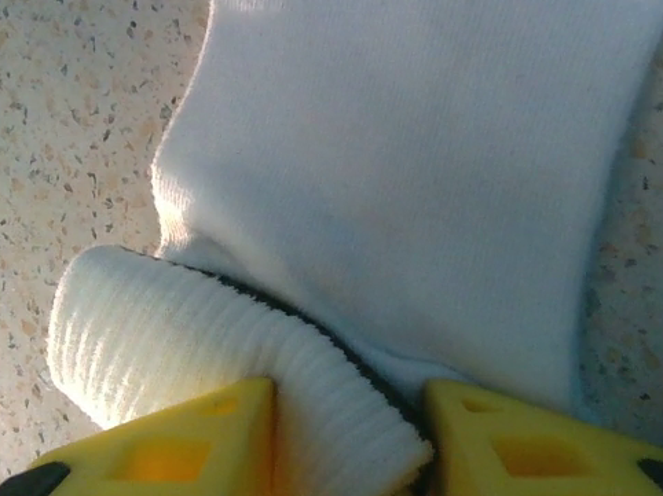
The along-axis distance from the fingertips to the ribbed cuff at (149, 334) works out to 0.008 metres.
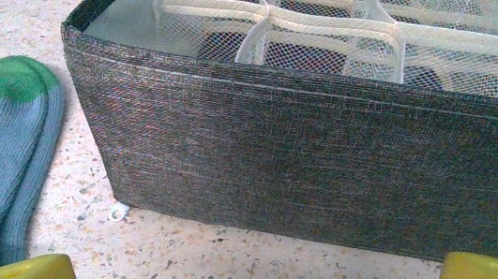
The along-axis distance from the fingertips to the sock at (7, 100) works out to 0.154 metres.
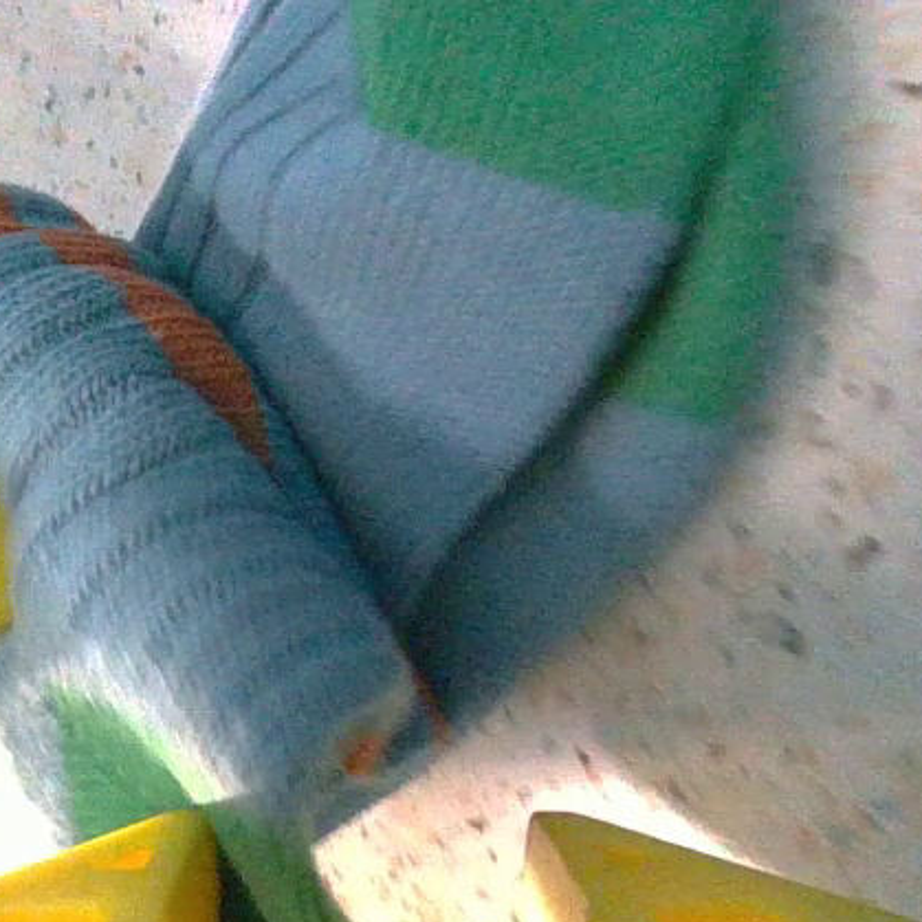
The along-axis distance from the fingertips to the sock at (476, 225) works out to 0.039 metres.
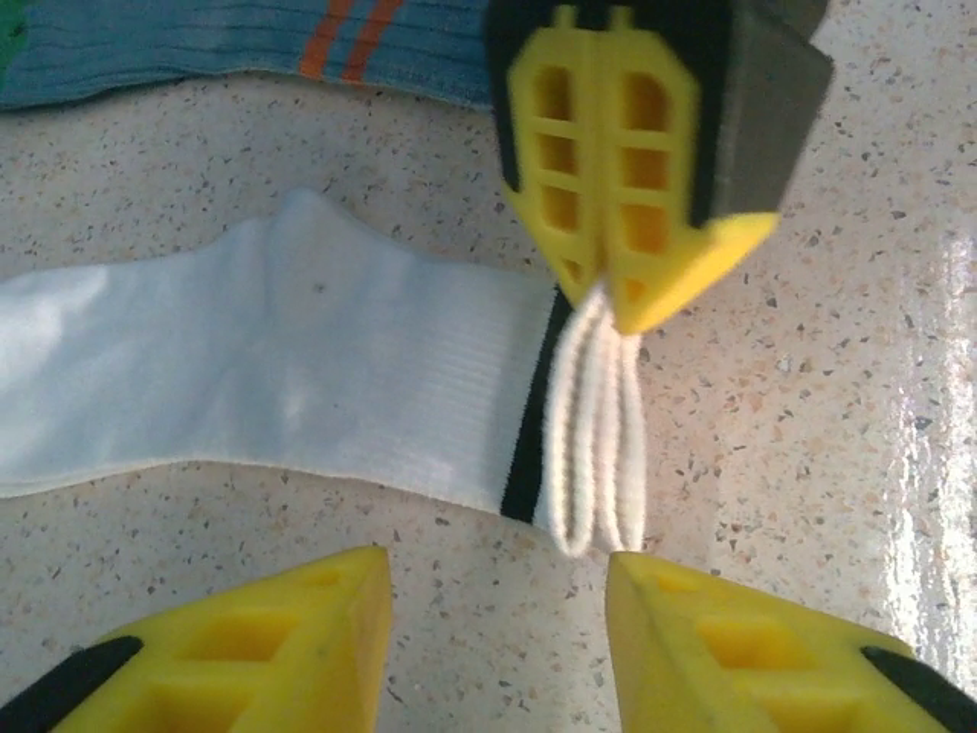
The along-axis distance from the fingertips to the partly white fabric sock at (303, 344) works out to 0.114 metres.
